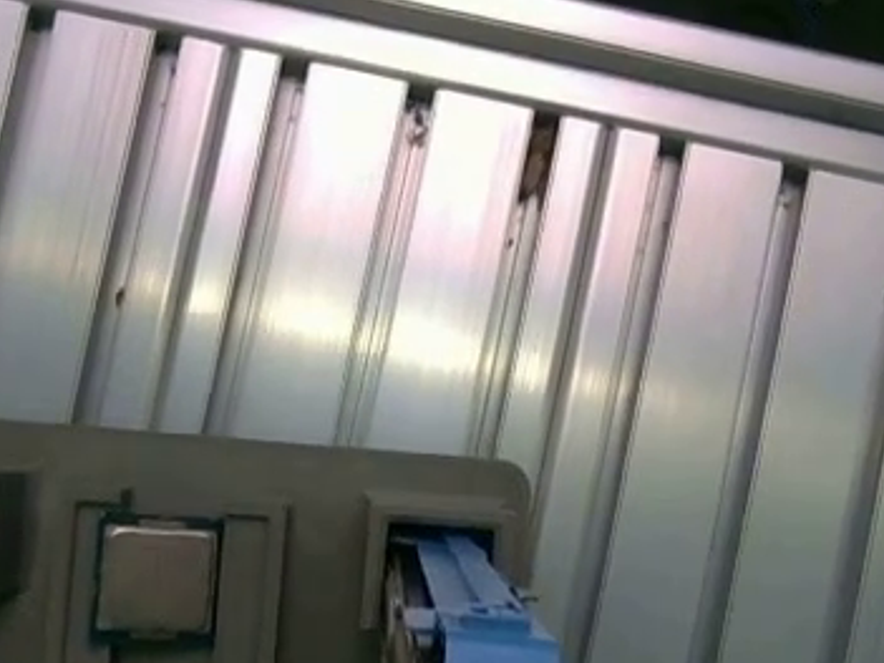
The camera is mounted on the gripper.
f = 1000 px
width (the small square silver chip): 0.032 m
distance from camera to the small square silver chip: 0.286 m
